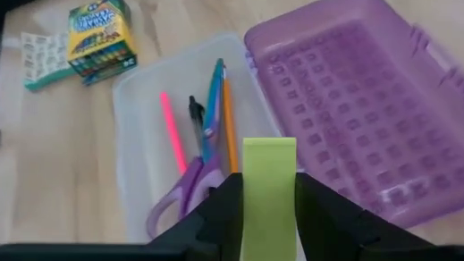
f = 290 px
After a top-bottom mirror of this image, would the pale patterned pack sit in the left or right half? left
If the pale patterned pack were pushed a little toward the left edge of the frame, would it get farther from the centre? yes
